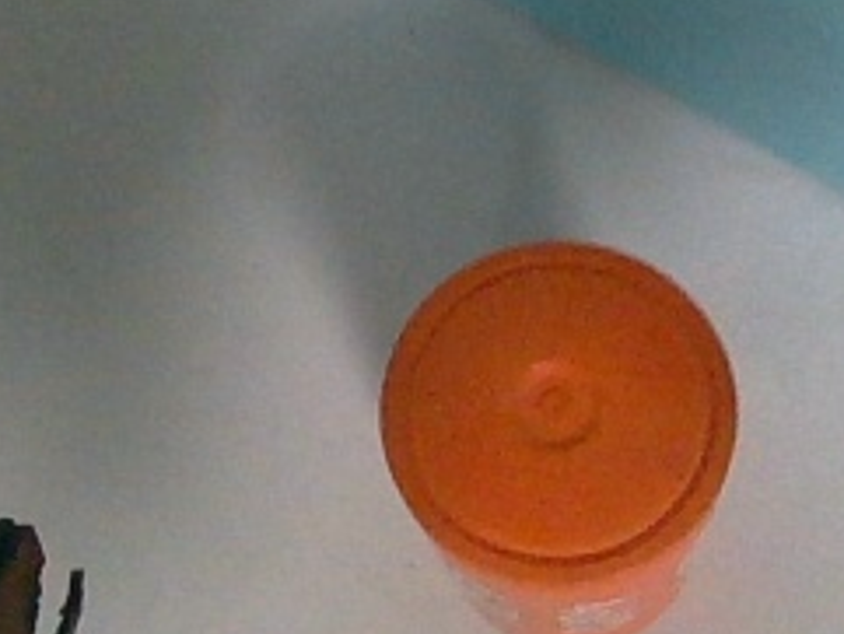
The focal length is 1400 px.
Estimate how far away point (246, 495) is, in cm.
25.8
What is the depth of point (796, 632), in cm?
24.1
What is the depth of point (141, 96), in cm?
29.5
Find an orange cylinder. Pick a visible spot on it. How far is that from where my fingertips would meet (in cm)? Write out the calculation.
Where the fingertips would meet: pixel (545, 533), depth ≈ 10.0 cm
Orange cylinder: pixel (555, 397), depth ≈ 17.9 cm
Ahead = object depth - fingertip depth = 17.9 - 10.0 = 7.9 cm
Right of the fingertips ≈ 0.7 cm
Down from the fingertips ≈ 0.0 cm
Distance = √(ahead² + right² + down²) = √(7.9² + 0.7² + 0.0²) = 7.9 cm
